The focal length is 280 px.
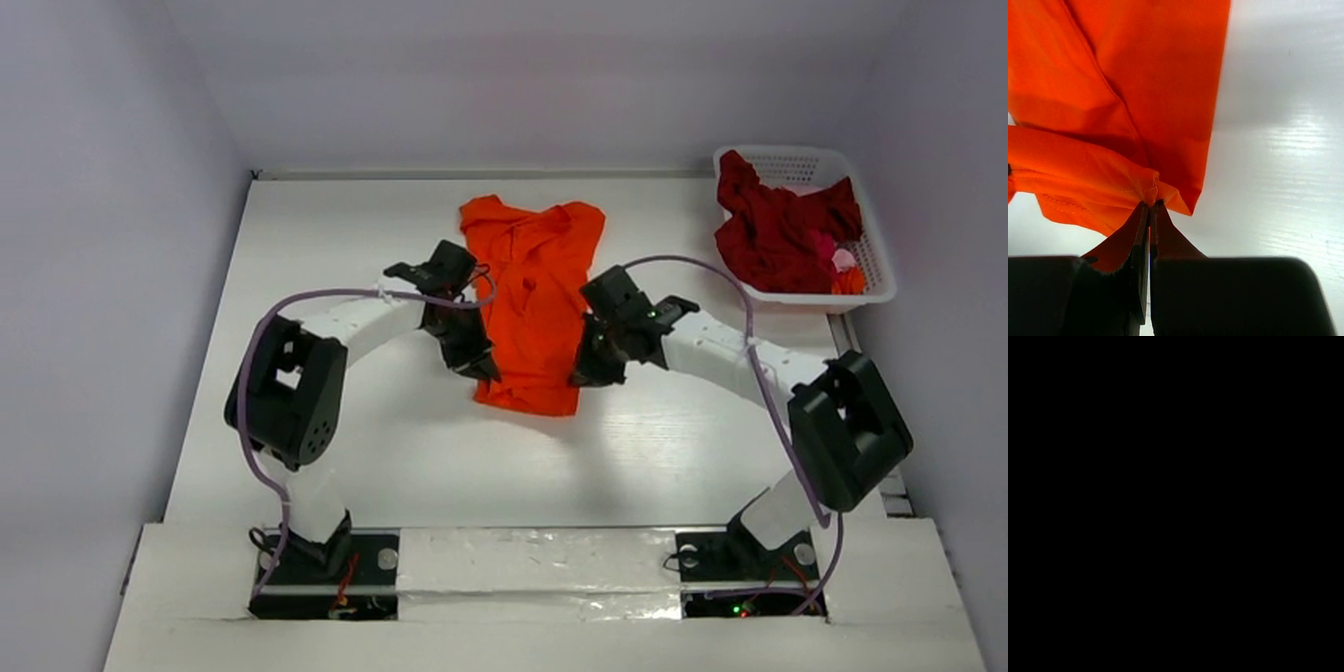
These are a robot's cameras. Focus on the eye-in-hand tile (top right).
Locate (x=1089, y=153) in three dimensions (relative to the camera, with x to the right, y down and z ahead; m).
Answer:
(-0.054, -0.009, 0.171)

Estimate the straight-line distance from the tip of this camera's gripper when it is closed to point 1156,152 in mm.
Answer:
52

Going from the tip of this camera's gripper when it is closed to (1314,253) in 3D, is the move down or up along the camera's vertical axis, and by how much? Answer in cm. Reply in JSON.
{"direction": "down", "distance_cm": 4.1}

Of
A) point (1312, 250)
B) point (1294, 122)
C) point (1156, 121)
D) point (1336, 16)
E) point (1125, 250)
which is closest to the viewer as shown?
point (1125, 250)

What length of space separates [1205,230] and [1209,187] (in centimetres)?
4.4

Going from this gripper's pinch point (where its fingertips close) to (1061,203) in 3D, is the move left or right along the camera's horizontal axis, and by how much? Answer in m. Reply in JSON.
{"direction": "left", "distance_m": 0.068}

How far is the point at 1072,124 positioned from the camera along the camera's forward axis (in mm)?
195

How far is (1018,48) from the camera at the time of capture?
7.14 inches

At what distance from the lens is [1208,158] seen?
0.617 feet

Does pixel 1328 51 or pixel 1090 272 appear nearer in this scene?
pixel 1090 272

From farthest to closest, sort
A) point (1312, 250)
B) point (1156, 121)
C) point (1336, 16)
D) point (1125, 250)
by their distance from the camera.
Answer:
point (1312, 250)
point (1156, 121)
point (1336, 16)
point (1125, 250)

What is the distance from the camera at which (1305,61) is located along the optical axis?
0.14 meters

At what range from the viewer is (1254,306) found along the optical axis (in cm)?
3.0

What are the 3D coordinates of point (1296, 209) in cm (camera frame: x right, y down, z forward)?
(8.0, 2.8, 18.8)

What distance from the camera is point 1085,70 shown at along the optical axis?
171mm

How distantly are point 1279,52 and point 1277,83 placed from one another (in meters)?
0.02

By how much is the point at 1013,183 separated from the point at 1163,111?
0.12 m

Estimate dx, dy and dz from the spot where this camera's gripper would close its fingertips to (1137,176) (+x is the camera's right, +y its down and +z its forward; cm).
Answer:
(-0.8, -1.6, -0.1)

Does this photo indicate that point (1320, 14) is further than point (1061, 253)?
No

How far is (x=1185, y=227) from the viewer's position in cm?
23.1

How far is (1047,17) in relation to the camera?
0.520 feet

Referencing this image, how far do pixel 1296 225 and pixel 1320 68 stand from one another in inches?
4.13

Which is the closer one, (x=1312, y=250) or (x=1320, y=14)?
(x=1320, y=14)

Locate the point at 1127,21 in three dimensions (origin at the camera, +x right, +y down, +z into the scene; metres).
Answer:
(-0.026, -0.080, 0.149)

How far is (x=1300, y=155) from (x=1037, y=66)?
0.18 m

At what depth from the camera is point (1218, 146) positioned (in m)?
0.18

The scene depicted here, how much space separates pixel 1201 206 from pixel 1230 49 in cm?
11.3
